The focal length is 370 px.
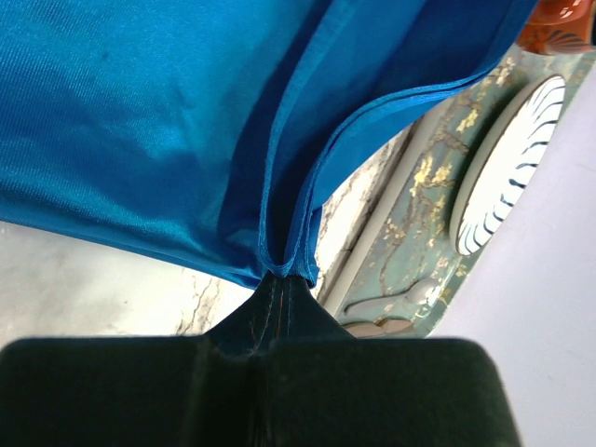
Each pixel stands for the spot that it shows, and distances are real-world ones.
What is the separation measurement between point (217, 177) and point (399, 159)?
15.6cm

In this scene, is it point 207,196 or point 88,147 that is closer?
point 88,147

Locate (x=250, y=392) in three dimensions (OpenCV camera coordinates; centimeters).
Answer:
(-0.7, 2.3, 5.1)

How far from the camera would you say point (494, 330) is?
56.0cm

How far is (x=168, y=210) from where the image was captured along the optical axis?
5.90 inches

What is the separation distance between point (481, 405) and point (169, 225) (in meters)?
0.142

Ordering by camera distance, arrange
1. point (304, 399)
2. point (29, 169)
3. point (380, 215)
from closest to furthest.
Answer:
point (304, 399) < point (29, 169) < point (380, 215)

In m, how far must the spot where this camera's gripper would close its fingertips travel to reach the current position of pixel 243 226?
0.034

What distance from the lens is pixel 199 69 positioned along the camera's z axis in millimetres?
132

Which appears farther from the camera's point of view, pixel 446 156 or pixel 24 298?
pixel 446 156

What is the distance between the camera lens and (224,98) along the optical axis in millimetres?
145

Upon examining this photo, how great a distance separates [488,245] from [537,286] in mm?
91

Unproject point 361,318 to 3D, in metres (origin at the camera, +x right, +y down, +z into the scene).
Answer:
(0.058, 0.089, 0.347)

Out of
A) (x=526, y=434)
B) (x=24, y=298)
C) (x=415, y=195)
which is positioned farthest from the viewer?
(x=526, y=434)

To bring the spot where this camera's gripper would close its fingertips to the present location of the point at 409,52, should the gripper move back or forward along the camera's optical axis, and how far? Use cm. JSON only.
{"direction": "forward", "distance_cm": 2.1}

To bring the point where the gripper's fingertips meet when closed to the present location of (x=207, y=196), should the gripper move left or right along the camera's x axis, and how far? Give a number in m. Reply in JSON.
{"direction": "left", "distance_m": 0.035}

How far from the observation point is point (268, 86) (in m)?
0.154

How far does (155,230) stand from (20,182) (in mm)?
50

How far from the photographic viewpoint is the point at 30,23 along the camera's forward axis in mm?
96

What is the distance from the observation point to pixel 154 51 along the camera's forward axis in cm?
11.8

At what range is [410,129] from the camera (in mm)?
259

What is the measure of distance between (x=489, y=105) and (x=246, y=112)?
250 mm

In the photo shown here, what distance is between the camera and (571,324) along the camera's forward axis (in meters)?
0.500

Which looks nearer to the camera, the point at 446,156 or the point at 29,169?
the point at 29,169

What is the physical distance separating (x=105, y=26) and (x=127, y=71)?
14mm

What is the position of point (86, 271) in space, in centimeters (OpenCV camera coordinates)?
(-8.4, 1.8, 14.2)

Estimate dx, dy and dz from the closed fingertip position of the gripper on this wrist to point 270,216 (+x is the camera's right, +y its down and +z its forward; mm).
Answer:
(-6, -23, 4)
